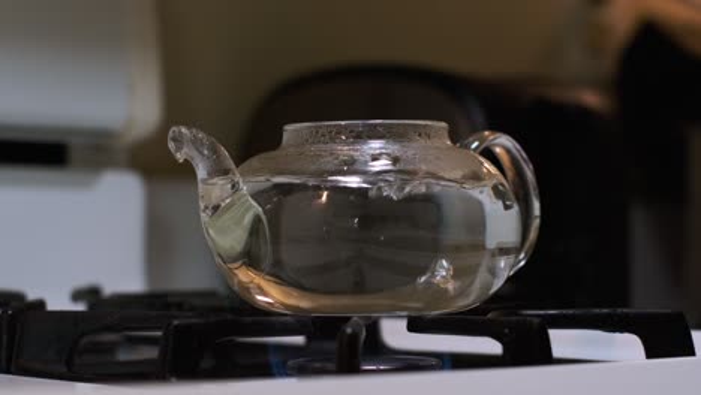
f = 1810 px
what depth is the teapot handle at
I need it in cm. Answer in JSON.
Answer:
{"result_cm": 96.6}
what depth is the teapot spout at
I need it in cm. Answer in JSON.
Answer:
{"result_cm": 88.1}
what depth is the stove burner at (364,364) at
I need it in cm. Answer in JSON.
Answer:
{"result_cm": 86.2}
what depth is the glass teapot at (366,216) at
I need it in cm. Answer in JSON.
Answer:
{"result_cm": 86.3}
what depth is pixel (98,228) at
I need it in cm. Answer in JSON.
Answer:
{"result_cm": 128.0}
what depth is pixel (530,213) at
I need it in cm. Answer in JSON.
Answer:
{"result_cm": 95.3}
